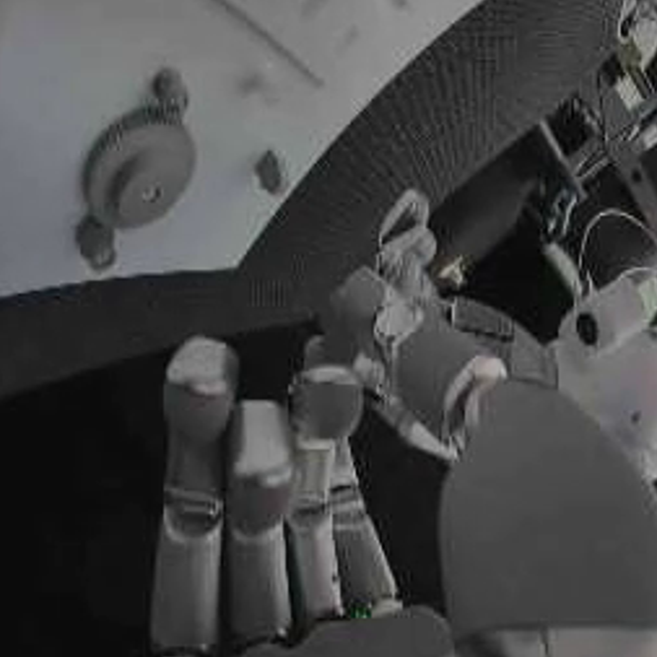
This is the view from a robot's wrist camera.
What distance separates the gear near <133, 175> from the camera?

6.3 inches

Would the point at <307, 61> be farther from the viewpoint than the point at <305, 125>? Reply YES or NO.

NO

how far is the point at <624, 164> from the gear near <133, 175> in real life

48.8 inches

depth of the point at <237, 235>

12.0 inches

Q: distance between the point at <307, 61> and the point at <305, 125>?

2.3 inches

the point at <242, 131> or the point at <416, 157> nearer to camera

the point at <242, 131>

